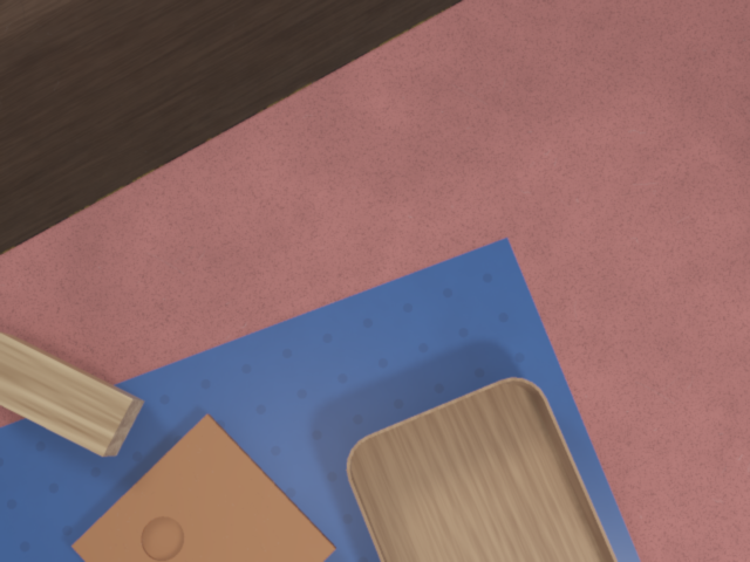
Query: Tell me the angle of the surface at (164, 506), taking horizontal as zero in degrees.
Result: About 0°.
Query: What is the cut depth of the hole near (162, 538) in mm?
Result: About 4 mm.
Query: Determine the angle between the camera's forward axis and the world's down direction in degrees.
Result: About 9°.
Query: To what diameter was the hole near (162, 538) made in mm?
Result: About 30 mm.
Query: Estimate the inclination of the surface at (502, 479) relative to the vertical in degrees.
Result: About 90°.
